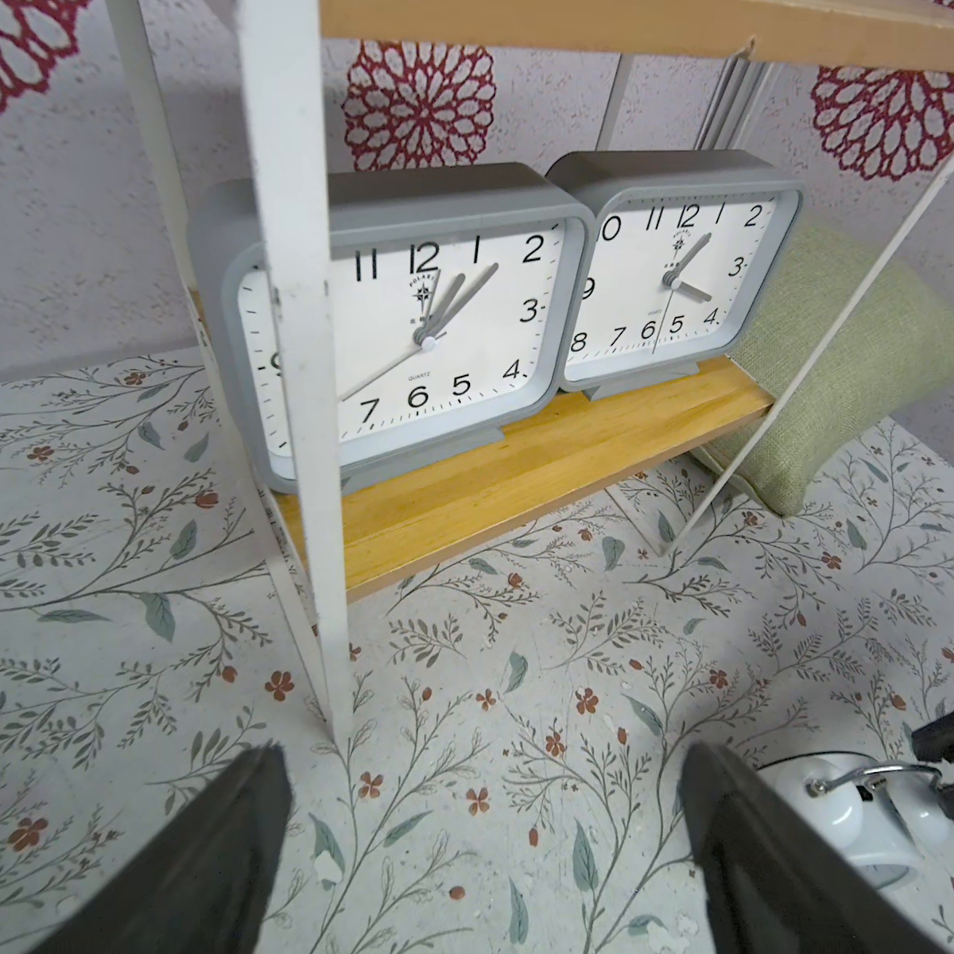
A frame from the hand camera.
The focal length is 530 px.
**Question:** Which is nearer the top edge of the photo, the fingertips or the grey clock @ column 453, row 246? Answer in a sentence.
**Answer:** The grey clock @ column 453, row 246 is nearer the top of the photo than the fingertips.

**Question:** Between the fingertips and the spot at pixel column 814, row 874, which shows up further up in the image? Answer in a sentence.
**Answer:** In the image, the fingertips appear further up.

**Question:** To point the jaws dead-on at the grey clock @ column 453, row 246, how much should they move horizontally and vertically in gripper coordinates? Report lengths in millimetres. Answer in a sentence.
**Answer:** Move the gripper 16 mm left and 70 mm up.

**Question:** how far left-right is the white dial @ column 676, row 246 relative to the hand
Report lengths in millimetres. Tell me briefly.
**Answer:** Around 88 mm right.

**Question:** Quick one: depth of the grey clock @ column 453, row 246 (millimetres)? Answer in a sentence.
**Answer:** I'd say 185 mm.

